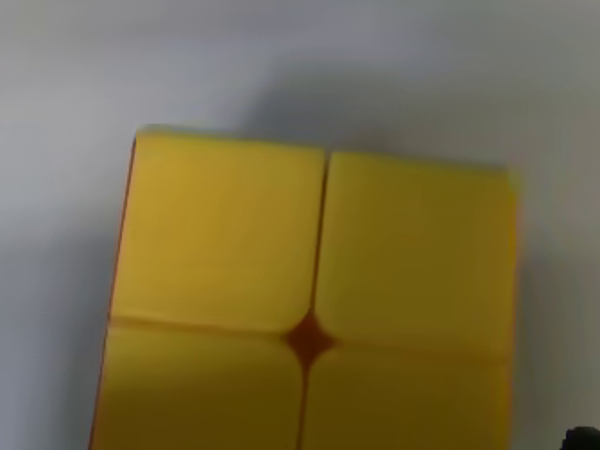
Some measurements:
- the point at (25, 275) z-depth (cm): 18.8
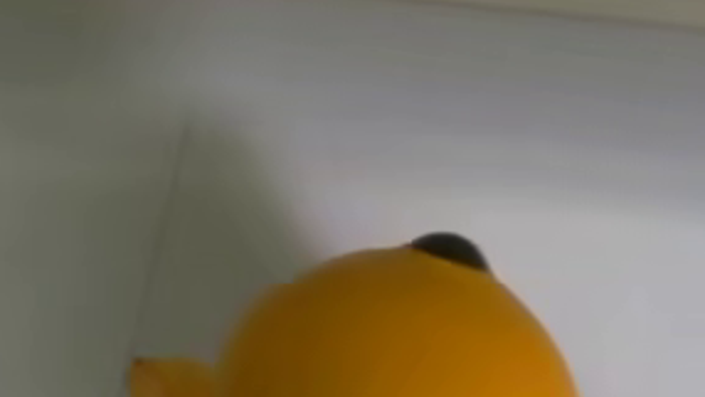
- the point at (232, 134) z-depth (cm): 22.8
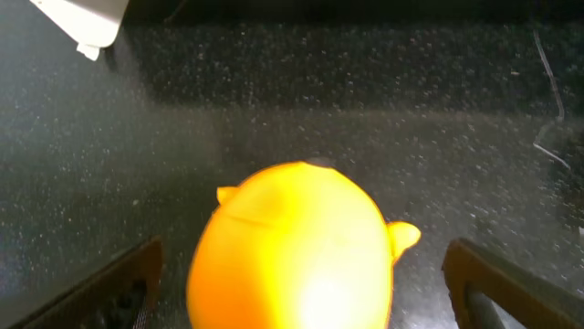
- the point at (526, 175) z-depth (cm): 20.1
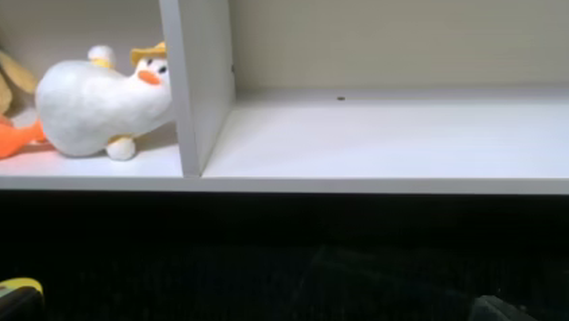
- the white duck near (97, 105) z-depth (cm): 32.4
